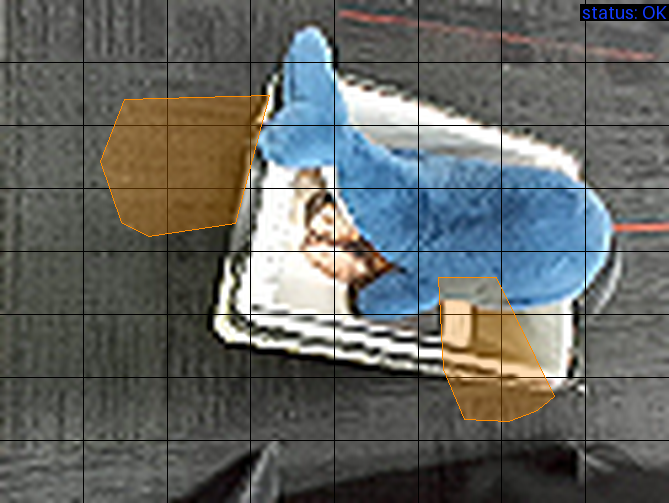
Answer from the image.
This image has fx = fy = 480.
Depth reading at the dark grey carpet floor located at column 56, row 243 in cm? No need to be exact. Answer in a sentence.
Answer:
Along the camera's viewing axis, the dark grey carpet floor located at column 56, row 243 is 54 cm out.
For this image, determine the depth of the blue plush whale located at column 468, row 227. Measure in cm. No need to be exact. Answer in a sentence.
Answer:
The blue plush whale located at column 468, row 227 sits 48 cm from the camera.
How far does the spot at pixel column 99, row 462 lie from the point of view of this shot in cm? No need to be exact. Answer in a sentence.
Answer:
The depth at the spot at pixel column 99, row 462 is 52 cm.
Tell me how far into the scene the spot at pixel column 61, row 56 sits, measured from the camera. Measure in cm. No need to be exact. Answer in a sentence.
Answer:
The camera is separated from the spot at pixel column 61, row 56 by 58 cm.
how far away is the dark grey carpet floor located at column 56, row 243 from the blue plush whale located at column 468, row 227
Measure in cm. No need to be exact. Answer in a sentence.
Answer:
The Euclidean distance from the blue plush whale located at column 468, row 227 to the dark grey carpet floor located at column 56, row 243 measures 45 cm.
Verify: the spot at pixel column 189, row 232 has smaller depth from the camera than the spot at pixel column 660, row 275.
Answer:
yes
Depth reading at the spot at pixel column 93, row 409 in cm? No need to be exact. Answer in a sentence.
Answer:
The depth at the spot at pixel column 93, row 409 is 53 cm.
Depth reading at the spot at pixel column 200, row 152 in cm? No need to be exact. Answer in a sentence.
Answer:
The estimated depth of the spot at pixel column 200, row 152 from the camera is 61 cm.
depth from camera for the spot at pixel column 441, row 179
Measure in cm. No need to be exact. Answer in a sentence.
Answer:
From the lens, the spot at pixel column 441, row 179 is about 49 cm away.
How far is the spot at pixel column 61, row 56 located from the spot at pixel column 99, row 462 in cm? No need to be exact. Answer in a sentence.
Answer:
The vector from the spot at pixel column 61, row 56 to the spot at pixel column 99, row 462 has a length of 48 cm.
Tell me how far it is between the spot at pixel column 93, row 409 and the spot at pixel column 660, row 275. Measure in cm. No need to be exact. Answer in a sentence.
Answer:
From the spot at pixel column 93, row 409 to the spot at pixel column 660, row 275 it is 90 cm.
